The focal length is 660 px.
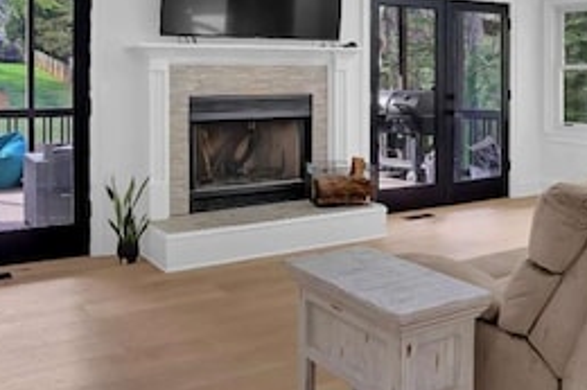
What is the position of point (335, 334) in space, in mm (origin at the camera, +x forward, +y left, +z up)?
(2250, -132, -444)

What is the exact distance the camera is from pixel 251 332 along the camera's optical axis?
3.49 meters

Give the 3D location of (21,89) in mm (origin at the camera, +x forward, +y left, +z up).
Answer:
(4451, 1893, 744)

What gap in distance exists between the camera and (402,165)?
21.3 ft

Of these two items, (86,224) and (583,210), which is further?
(86,224)

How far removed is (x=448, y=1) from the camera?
6370 millimetres

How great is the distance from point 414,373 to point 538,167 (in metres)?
5.86

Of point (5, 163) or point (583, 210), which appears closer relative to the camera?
point (583, 210)

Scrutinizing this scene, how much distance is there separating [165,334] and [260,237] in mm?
1554

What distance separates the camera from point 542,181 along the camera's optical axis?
24.0 feet

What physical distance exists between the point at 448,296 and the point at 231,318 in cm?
188

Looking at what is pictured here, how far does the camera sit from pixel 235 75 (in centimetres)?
513

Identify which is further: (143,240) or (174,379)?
(143,240)

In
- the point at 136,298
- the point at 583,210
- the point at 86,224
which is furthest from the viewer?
the point at 86,224

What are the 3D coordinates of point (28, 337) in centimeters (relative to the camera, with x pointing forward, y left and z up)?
(340, 134, -70)

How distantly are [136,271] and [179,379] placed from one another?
1.71 meters

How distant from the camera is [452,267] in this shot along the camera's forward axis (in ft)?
8.34

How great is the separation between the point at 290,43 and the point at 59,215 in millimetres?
2273

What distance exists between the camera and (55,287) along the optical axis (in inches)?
164

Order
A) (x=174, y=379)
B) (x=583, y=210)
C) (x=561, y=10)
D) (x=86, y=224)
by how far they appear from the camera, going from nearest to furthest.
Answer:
(x=583, y=210)
(x=174, y=379)
(x=86, y=224)
(x=561, y=10)

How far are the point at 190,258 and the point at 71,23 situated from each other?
1878 mm

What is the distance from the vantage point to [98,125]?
4.72 m

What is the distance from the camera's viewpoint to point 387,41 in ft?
20.0
